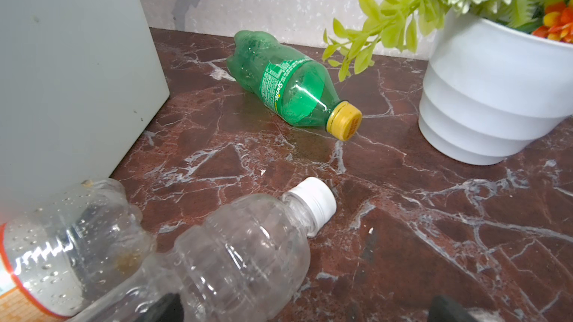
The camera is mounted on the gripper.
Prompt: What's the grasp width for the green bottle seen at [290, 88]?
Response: 57 mm

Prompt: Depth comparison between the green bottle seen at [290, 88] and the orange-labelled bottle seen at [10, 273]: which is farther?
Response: The green bottle

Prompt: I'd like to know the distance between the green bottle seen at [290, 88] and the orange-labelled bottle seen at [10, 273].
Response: 199 mm

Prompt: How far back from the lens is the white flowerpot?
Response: 178 mm

